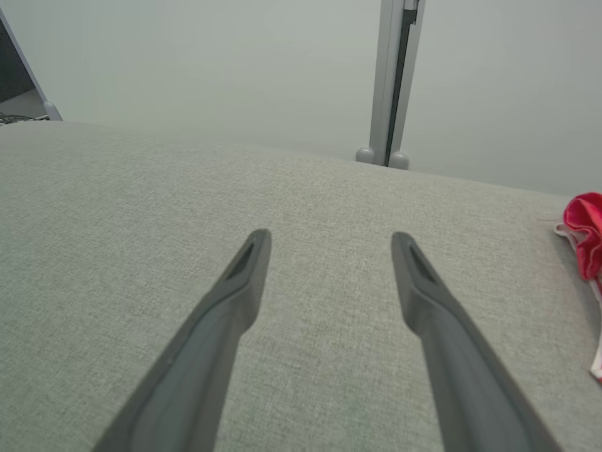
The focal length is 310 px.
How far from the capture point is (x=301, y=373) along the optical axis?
16.4 centimetres

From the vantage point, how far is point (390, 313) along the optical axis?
18.6 cm

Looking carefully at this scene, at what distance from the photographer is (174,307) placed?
20.1 cm

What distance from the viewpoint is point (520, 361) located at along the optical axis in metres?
0.157

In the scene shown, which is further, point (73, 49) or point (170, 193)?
point (73, 49)

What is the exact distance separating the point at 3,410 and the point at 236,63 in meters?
0.620

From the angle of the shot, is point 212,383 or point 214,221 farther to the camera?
point 214,221

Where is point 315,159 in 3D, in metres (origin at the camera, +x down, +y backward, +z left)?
(-0.080, -0.364, -0.018)

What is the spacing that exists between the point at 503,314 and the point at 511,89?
0.439 meters

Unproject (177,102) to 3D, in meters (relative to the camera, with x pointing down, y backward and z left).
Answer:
(-0.294, -0.748, 0.290)

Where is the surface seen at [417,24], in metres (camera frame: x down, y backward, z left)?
(-0.319, -0.455, -0.182)

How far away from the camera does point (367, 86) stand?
543 mm

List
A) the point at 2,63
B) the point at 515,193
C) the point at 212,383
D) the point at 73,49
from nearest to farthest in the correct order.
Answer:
the point at 212,383 → the point at 515,193 → the point at 73,49 → the point at 2,63

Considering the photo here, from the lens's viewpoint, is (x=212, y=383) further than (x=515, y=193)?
No

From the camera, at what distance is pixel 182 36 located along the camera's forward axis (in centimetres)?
63.3

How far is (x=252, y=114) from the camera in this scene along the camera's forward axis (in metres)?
0.680

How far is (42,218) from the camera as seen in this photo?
28.4cm

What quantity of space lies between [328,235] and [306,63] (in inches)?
17.48

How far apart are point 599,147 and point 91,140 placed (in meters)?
0.770

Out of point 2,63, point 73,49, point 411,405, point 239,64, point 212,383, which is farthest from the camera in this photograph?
point 2,63

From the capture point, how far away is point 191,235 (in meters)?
0.252

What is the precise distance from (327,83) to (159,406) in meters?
0.597

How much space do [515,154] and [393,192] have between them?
375mm
